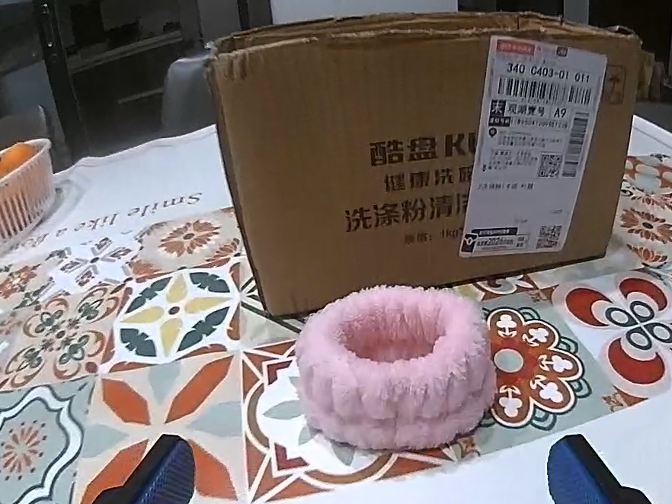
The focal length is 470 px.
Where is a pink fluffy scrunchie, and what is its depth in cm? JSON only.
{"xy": [395, 364], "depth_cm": 16.9}
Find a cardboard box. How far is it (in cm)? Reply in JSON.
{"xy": [353, 134], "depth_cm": 20.6}
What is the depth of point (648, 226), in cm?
32.8
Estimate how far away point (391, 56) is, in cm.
18.6
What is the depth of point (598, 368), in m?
0.220
